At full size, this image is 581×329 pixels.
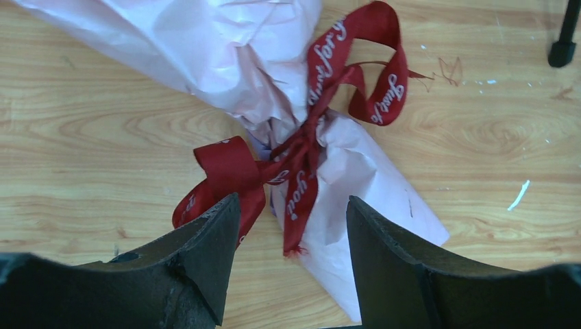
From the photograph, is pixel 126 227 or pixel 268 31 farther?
pixel 126 227

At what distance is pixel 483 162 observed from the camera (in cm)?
25.9

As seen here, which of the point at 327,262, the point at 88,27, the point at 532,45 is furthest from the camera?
the point at 532,45

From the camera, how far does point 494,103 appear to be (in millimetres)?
256

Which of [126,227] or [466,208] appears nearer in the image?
[126,227]

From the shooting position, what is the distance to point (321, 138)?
167mm

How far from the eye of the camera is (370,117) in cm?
21.0

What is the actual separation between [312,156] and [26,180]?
0.20 m

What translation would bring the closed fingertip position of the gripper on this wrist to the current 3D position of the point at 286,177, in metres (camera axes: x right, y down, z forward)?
(-0.004, -0.011, 0.021)

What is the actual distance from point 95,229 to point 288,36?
19.4 cm

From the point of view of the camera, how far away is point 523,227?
27.1 centimetres

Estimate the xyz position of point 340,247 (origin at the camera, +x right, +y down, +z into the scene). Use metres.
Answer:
(0.028, 0.049, 0.184)

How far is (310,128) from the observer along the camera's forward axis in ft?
0.54

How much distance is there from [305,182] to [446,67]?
171mm

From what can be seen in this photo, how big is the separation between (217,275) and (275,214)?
0.419ft

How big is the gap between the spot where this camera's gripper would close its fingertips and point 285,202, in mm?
29

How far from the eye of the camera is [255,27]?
146mm

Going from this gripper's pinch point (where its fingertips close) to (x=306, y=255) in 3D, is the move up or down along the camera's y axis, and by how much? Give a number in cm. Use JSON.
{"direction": "down", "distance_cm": 3.8}

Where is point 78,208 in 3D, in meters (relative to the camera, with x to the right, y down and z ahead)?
(-0.158, 0.030, 0.213)

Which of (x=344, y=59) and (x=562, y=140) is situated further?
(x=562, y=140)

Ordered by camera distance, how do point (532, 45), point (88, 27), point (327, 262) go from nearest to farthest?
point (88, 27), point (327, 262), point (532, 45)

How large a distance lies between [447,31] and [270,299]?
0.27m

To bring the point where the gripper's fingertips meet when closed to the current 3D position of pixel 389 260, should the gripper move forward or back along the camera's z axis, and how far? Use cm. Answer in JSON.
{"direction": "back", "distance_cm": 6.6}

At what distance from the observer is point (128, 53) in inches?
5.89

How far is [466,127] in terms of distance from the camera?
0.25m

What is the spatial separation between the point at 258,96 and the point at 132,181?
12.6cm

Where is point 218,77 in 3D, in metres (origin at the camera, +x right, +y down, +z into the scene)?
(-0.037, -0.043, 0.141)
